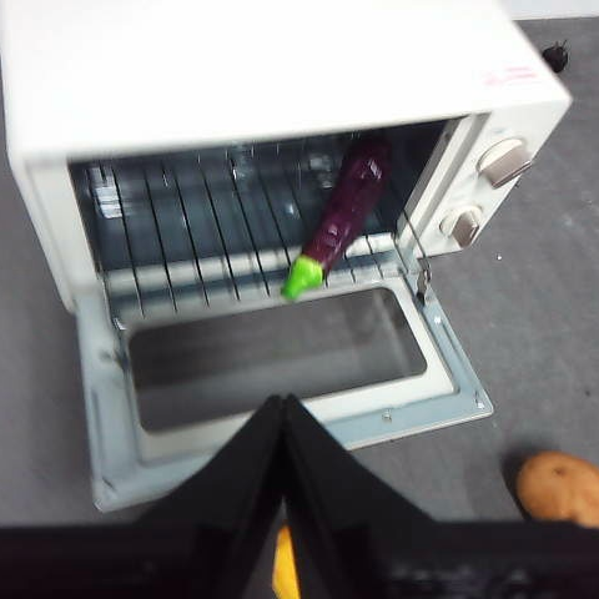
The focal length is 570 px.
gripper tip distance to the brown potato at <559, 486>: 36.1 cm.
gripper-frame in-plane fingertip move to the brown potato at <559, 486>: Right 19.8 cm; down 19.6 cm.
